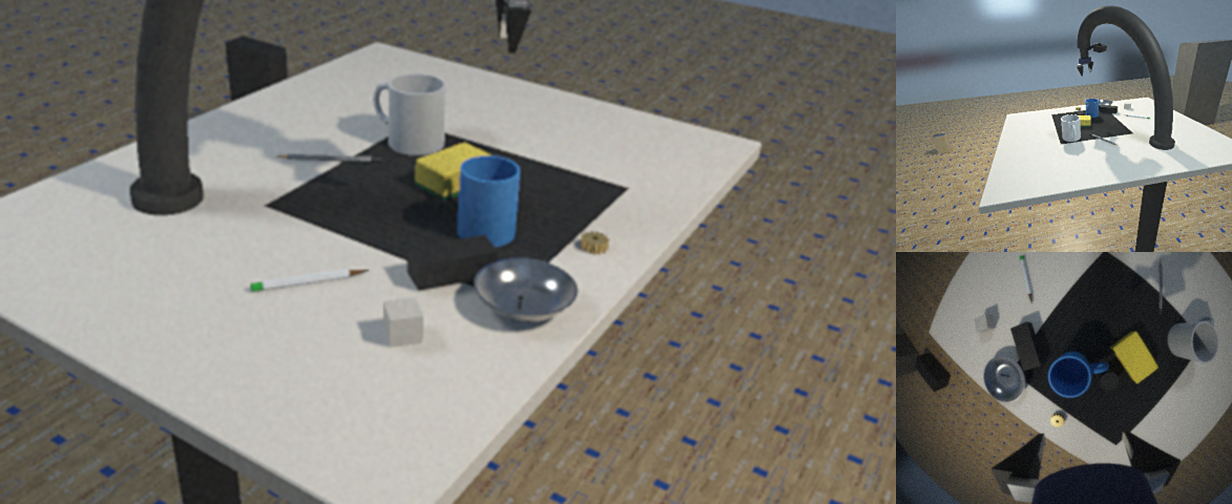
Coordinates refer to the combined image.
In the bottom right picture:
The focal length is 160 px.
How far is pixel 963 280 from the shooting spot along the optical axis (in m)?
0.318

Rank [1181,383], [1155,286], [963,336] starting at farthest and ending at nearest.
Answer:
1. [963,336]
2. [1181,383]
3. [1155,286]

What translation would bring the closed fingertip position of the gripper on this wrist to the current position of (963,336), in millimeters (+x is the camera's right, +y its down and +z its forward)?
(-292, -158, 235)

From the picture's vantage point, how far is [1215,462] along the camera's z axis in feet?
4.403

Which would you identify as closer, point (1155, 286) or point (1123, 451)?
point (1155, 286)

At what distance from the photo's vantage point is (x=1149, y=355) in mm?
276

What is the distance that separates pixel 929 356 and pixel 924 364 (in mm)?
184

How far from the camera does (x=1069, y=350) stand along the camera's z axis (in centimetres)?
33.2

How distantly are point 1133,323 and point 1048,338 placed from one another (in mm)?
188

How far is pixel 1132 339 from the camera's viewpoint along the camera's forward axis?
0.896 feet

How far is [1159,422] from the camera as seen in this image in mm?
349

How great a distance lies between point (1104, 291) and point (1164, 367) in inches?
8.66

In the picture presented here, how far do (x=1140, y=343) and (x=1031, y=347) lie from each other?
0.704 ft

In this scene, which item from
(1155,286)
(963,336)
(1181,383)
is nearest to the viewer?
(1155,286)

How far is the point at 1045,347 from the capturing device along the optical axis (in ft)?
1.104

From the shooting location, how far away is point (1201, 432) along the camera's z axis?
34.1 centimetres

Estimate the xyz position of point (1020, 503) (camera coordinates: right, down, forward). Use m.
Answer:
(-0.719, 1.982, 1.894)

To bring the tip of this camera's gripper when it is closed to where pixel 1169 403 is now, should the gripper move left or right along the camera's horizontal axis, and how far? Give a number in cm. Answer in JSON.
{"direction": "right", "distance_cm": 25.0}

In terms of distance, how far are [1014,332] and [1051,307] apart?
9.5 cm

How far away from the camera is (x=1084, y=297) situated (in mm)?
300

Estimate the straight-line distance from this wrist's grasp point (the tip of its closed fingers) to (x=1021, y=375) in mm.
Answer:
256

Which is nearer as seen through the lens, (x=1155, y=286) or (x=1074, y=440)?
(x=1155, y=286)

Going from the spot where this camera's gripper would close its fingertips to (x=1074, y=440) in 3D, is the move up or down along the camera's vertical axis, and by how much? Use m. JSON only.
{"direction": "down", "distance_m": 0.116}

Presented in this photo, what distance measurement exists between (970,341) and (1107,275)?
0.368m

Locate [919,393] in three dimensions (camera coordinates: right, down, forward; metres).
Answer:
(-2.132, 0.228, 1.621)

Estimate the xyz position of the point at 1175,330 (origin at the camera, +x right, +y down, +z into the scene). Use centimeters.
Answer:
(23.6, -10.1, 26.4)
